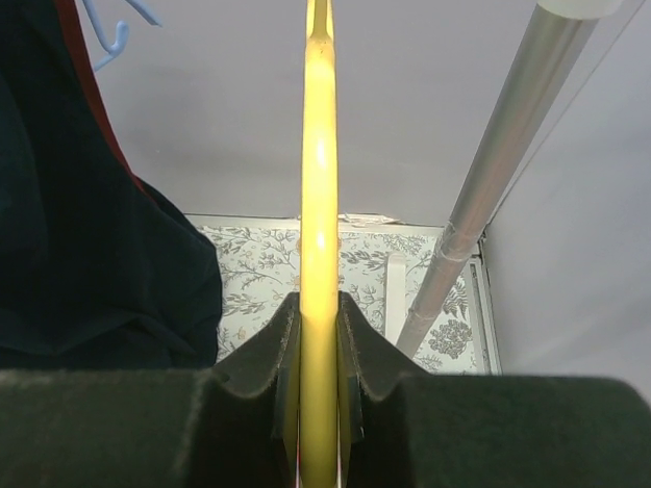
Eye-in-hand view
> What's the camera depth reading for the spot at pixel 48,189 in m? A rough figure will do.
0.32
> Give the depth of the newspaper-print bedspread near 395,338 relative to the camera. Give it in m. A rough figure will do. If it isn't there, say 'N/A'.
N/A
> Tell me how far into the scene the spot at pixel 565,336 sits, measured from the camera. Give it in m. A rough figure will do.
0.47
